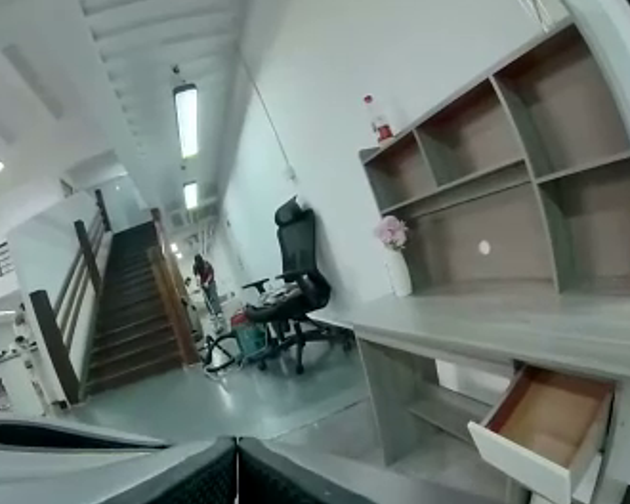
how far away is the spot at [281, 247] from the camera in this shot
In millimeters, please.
2299 millimeters.
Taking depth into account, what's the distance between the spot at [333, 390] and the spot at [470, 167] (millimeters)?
1181 millimeters.
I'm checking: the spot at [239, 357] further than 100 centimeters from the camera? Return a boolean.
True
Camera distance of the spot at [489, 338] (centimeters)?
55.3 centimeters.
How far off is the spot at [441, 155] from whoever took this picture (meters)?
0.954 meters.
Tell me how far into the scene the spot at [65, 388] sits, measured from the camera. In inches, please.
76.3 inches.
